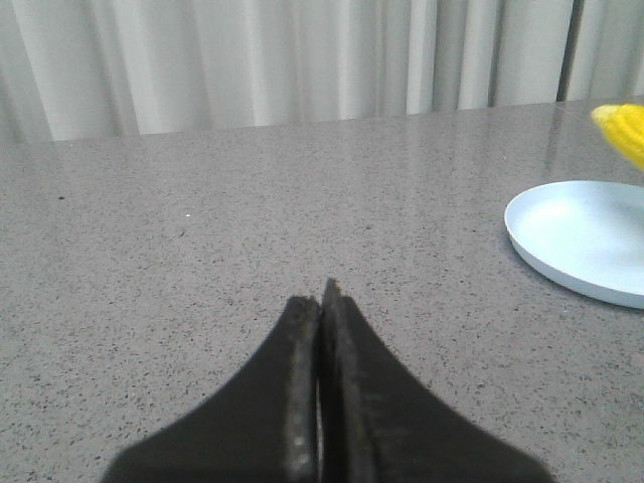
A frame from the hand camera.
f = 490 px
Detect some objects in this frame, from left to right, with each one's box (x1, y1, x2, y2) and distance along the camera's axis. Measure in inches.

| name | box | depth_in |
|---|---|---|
| white curtain | [0, 0, 644, 143] | 27.7 |
| white plate | [505, 181, 644, 308] | 17.2 |
| yellow object | [592, 104, 644, 170] | 16.5 |

